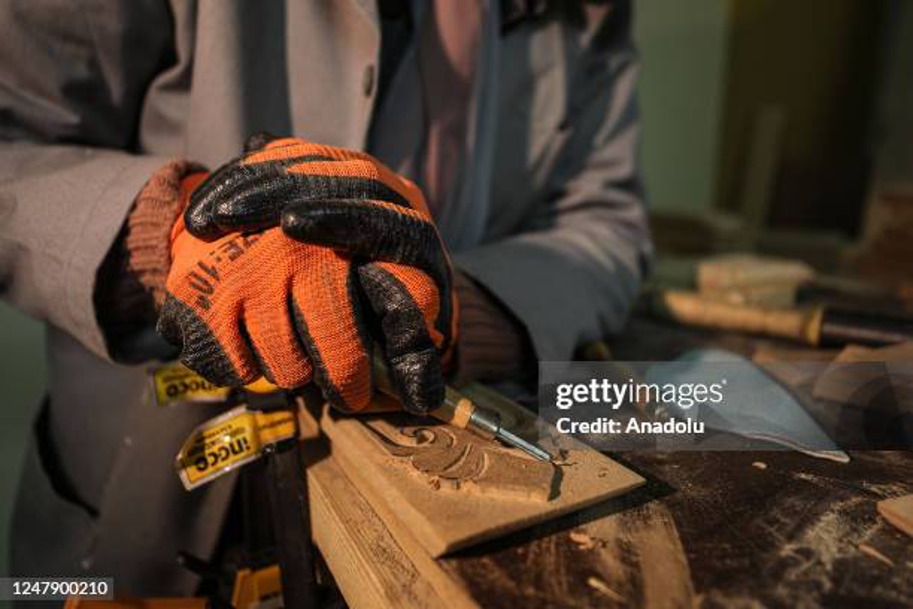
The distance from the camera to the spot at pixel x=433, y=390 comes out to 14.1 in.
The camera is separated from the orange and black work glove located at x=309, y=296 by 13.3 in.
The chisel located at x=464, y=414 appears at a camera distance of 14.5 in.
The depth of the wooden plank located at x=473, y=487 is 12.7 in.
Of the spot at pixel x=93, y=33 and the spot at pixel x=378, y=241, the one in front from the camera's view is the spot at pixel x=378, y=241.
